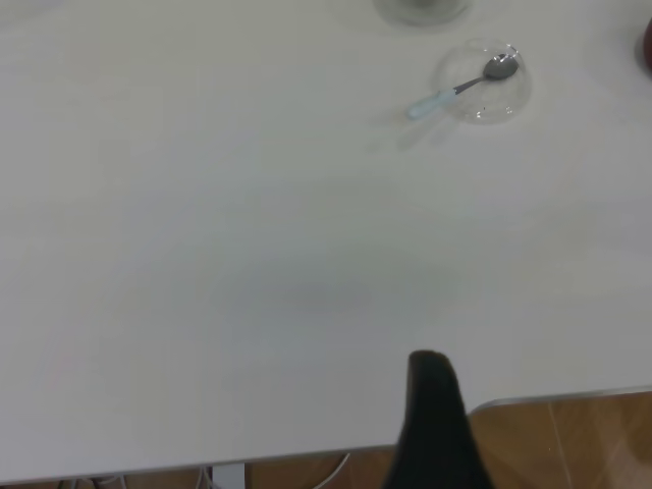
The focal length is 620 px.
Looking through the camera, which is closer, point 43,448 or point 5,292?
point 43,448

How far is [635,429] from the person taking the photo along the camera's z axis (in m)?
1.332

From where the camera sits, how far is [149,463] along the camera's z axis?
445mm

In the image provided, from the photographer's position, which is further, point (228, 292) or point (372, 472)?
point (228, 292)

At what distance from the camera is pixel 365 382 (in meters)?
0.464

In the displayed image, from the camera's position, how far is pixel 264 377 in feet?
1.538

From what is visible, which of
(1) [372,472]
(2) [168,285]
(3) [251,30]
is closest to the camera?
(1) [372,472]

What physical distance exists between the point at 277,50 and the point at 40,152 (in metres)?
0.237

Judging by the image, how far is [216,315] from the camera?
49.0 centimetres

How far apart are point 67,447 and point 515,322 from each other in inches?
13.48

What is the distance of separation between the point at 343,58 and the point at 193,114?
6.01 inches

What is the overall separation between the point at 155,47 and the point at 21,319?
0.286m

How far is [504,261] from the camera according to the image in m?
0.504

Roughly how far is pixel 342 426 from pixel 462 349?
0.350 ft

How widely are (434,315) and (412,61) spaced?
0.835ft

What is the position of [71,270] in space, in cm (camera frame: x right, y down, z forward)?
(-21.2, 1.5, 51.0)

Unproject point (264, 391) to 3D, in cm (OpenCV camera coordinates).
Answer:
(-5.1, 10.4, 46.4)

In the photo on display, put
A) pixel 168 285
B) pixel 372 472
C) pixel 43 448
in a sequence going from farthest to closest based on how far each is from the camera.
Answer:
1. pixel 168 285
2. pixel 43 448
3. pixel 372 472

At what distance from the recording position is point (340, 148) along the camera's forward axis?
55.5 cm

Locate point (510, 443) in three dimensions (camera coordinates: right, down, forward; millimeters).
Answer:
(373, 403, 1321)

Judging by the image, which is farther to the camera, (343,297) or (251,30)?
(251,30)

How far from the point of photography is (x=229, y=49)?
60.6 cm

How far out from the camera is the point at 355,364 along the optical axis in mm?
471
